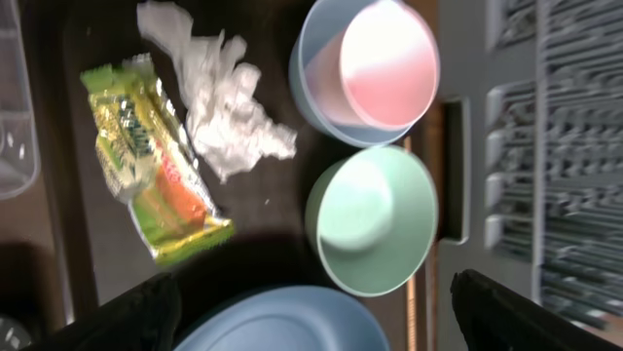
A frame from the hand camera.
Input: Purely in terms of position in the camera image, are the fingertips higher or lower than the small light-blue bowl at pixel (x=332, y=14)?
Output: lower
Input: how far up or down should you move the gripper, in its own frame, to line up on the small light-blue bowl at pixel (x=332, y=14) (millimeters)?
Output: 77 mm up
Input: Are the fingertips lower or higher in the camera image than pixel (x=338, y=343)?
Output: higher
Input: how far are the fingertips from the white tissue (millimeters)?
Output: 151 mm
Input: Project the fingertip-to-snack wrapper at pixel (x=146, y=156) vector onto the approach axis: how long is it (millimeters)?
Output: 121 mm
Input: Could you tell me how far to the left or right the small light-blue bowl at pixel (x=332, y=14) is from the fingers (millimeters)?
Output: 13 mm right
